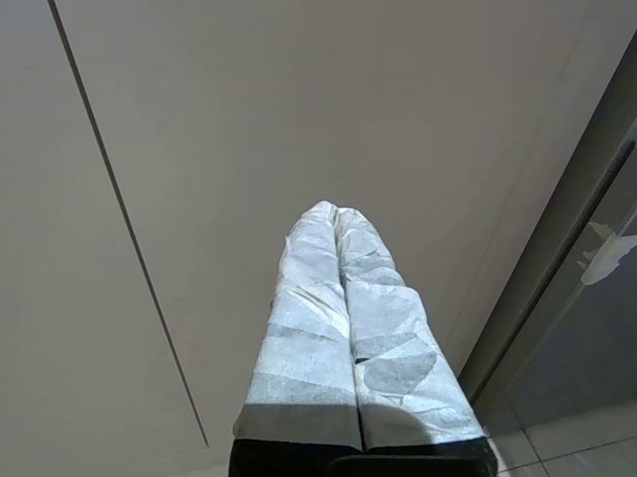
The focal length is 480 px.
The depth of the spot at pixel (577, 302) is 69.7 cm.
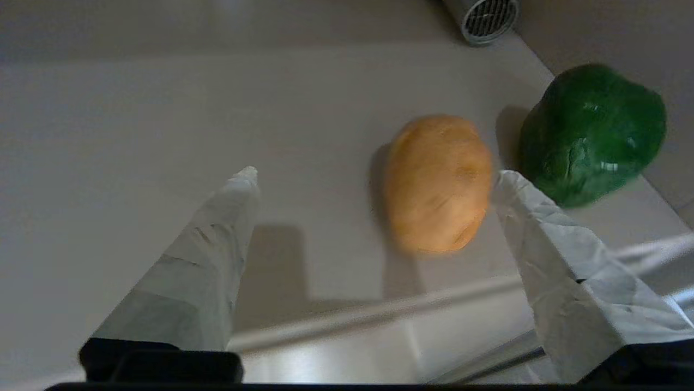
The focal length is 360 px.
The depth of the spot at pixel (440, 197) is 18.0 cm.
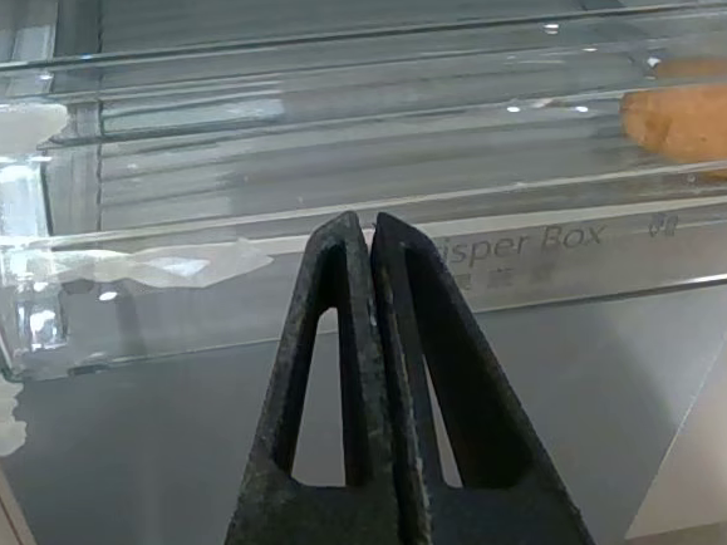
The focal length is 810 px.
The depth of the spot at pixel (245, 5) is 59.7 cm.
